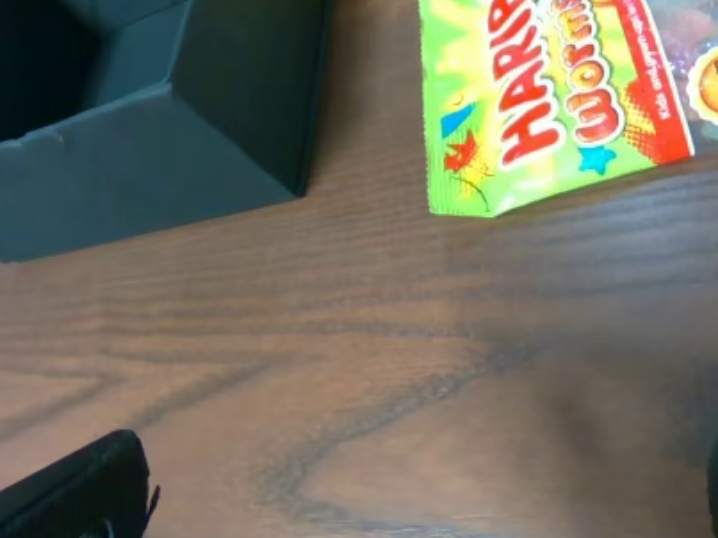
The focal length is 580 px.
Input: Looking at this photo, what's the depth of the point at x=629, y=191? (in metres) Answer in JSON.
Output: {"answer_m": 0.187}
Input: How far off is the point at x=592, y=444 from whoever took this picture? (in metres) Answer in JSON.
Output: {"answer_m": 0.162}
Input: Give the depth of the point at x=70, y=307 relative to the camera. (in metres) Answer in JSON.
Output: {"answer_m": 0.313}
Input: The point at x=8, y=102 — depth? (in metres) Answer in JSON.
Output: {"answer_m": 0.354}
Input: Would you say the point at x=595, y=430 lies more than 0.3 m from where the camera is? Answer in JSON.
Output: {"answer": false}
